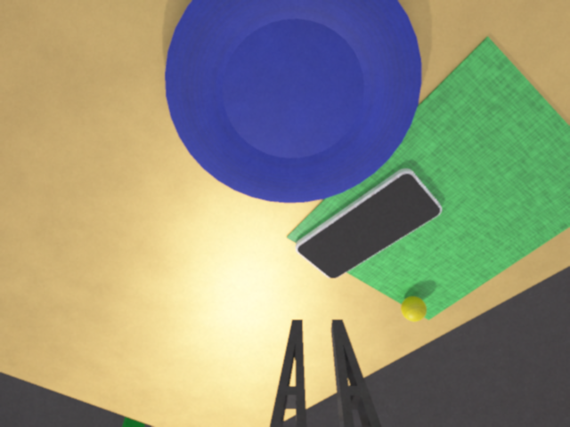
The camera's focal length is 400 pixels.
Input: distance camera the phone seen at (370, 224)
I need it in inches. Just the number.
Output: 17.0
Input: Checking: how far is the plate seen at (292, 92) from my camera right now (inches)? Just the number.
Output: 13.6
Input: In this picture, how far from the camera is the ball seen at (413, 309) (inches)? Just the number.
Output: 19.4
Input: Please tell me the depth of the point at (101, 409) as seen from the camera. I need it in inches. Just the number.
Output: 87.0
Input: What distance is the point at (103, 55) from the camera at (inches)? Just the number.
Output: 13.0
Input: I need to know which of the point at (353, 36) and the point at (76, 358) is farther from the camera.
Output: point at (76, 358)
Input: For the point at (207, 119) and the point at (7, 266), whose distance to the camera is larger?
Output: point at (7, 266)
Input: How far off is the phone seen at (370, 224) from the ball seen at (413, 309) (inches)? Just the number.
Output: 5.5
